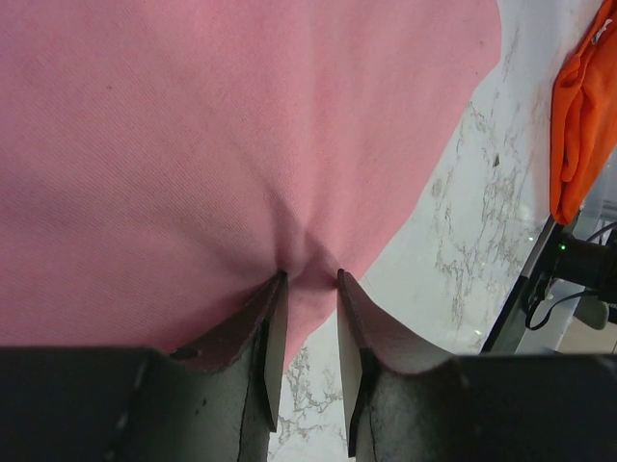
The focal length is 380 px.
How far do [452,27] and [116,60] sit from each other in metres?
0.14

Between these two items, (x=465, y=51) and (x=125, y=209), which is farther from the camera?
(x=465, y=51)

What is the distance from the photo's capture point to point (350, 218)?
5.85 inches

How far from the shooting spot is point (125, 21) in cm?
8.4

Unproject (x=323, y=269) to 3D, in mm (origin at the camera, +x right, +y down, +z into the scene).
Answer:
(4, 14, 150)

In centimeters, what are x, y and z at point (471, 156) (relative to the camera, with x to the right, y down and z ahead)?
(11.5, -5.6, 27.4)

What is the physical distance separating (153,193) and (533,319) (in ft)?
2.06

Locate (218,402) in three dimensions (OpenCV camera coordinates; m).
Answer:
(-0.013, 0.023, 0.052)

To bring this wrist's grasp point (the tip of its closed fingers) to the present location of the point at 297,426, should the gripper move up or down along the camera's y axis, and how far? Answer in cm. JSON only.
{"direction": "down", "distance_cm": 9.0}

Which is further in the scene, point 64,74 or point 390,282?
point 390,282

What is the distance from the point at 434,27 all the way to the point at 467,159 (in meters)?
0.13

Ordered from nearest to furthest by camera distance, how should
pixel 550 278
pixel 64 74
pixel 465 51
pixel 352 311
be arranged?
pixel 64 74
pixel 352 311
pixel 465 51
pixel 550 278

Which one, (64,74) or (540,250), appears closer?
(64,74)

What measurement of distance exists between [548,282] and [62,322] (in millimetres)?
602

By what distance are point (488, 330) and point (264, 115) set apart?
0.42 meters

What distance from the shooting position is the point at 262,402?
8.6 centimetres

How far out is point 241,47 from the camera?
0.10m

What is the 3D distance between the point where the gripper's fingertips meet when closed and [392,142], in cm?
6.5

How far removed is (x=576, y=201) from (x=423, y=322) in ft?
1.11

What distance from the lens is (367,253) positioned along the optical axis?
0.541 feet

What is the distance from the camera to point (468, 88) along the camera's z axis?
191mm

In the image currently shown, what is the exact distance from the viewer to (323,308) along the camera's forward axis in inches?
6.37

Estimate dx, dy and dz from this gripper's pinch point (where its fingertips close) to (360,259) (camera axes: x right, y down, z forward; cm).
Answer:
(2.1, -0.7, 1.2)

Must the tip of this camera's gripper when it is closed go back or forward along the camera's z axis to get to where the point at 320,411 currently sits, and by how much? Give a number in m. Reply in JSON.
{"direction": "forward", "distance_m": 0.073}

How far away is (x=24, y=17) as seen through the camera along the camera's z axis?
0.241ft

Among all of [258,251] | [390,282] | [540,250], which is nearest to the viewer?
[258,251]

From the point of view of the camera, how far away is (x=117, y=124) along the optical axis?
9.0 centimetres
